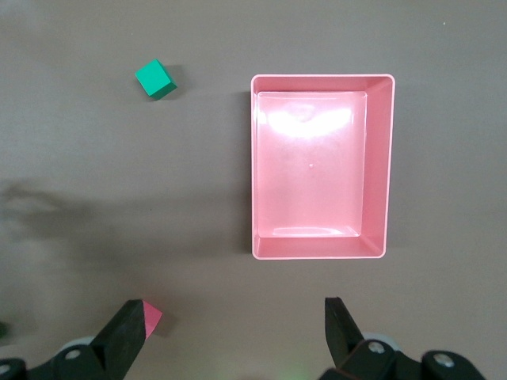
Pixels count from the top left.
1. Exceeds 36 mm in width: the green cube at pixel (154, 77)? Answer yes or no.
Yes
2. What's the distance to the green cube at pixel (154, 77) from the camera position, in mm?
555 mm
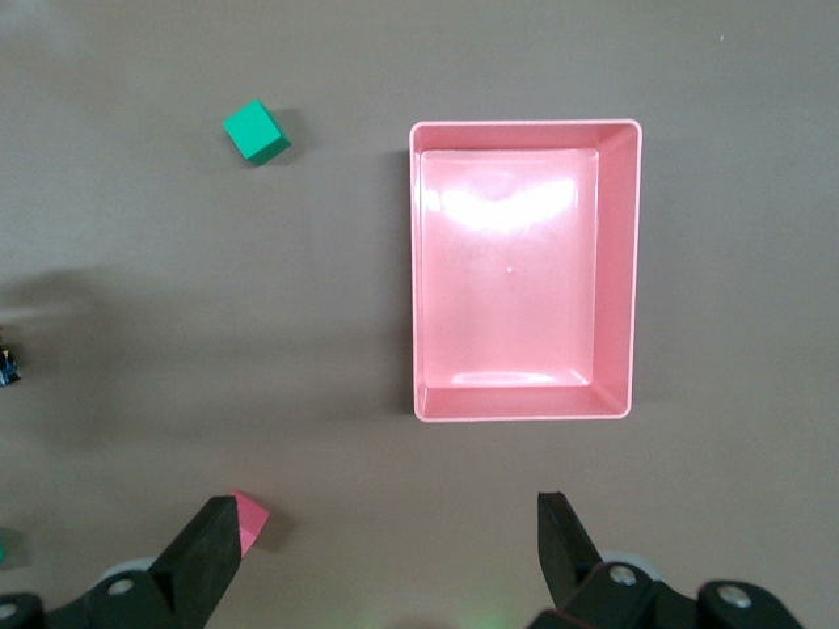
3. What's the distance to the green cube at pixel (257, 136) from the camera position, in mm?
571 mm
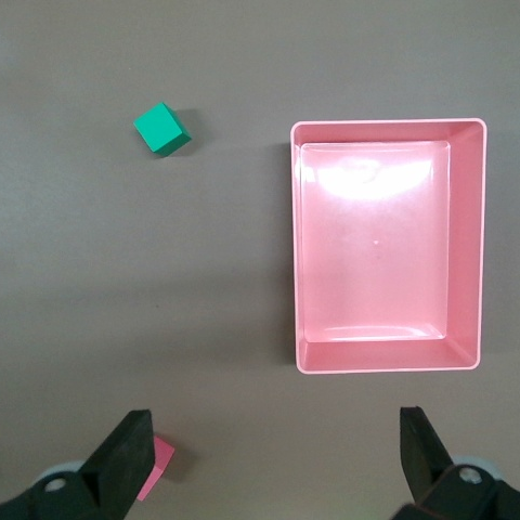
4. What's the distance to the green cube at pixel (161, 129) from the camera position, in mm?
559 mm
